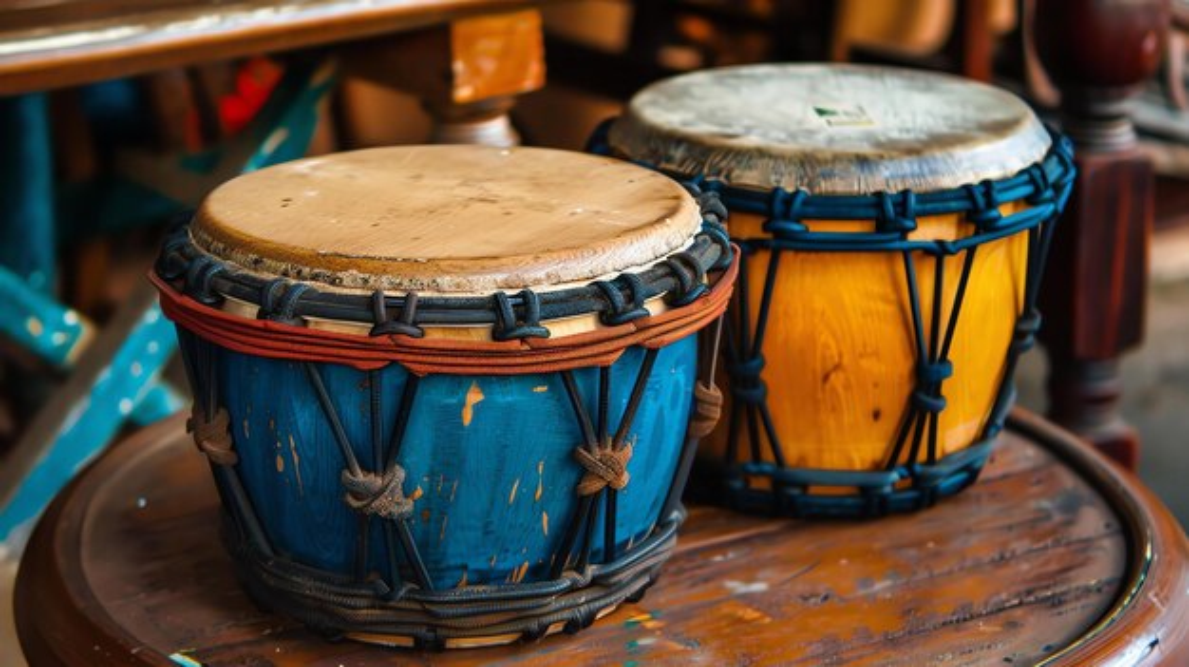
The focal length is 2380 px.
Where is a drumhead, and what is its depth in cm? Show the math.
Pixel: (445, 219)
Edge pixels: (194, 223), (699, 215)
Apparent size = √((699 − 194)² + (223 − 215)²) = 505 px
Physical size ≈ 21.8 cm
Depth = focal length × physical size / apparent size = 2380 × 21.8 / 505 = 102.7 cm
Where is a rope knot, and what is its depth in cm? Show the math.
Pixel: (377, 493)
Edge pixels: (340, 479), (411, 504)
Apparent size = √((411 − 340)² + (504 − 479)²) = 75 px
Physical size ≈ 3.1 cm
Depth = focal length × physical size / apparent size = 2380 × 3.1 / 75 = 98.4 cm
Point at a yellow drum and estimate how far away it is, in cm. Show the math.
Pixel: (863, 270)
Edge pixels: (832, 65), (897, 510)
Apparent size = √((897 − 832)² + (510 − 65)²) = 450 px
Physical size ≈ 21.6 cm
Depth = focal length × physical size / apparent size = 2380 × 21.6 / 450 = 114.2 cm
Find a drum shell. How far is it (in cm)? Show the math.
Pixel: (447, 460)
Edge pixels: (242, 460), (679, 457)
Apparent size = √((679 − 242)² + (460 − 457)²) = 437 px
Physical size ≈ 18.7 cm
Depth = focal length × physical size / apparent size = 2380 × 18.7 / 437 = 101.8 cm
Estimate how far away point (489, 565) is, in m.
1.040
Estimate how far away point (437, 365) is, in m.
0.973
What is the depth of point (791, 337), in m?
1.139
